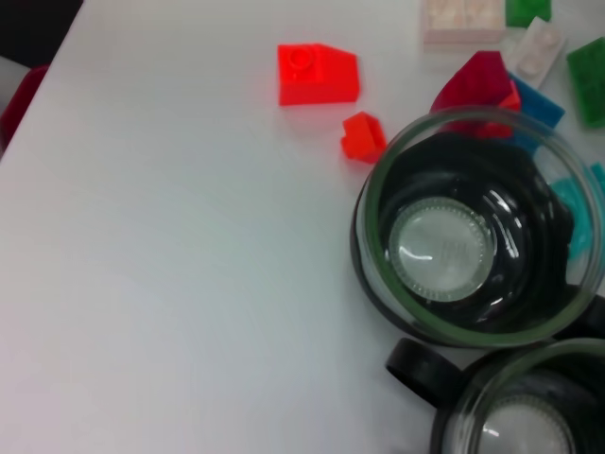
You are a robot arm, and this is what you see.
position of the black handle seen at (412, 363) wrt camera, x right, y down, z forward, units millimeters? 33, 42, 183
